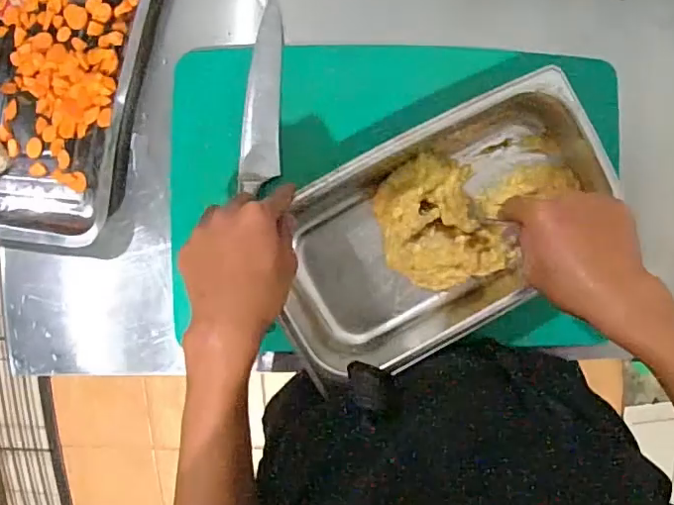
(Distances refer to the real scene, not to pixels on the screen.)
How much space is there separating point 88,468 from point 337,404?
116.8 centimetres

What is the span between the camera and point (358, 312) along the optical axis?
58.6 cm

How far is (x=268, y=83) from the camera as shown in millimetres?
579

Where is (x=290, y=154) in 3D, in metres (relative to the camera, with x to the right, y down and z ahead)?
(-0.046, -0.094, 0.581)

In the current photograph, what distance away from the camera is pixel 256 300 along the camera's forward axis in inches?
16.79

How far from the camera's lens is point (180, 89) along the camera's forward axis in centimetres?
57.5

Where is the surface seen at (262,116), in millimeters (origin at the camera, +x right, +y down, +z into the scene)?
(-74, -131, 579)

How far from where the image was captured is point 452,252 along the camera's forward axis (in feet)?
1.852

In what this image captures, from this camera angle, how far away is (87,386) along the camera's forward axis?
4.440 feet

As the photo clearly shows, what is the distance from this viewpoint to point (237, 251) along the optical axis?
440mm

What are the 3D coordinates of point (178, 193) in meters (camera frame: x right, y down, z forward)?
(-0.156, -0.059, 0.581)

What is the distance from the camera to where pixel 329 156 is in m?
0.575

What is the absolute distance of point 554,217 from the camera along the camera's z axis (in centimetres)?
43.1
